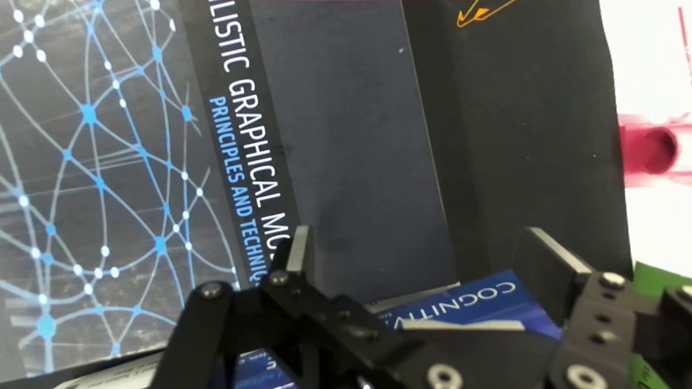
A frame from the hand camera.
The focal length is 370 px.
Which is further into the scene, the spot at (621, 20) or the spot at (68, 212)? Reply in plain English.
Looks like the spot at (621, 20).

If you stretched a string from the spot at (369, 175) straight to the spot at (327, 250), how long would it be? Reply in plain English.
That's roughly 1.6 in.

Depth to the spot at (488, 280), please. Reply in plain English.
About 6.7 in from the camera.

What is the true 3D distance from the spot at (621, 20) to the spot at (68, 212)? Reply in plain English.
12.2 in or so.

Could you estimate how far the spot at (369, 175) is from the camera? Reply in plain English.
Approximately 6.6 in.

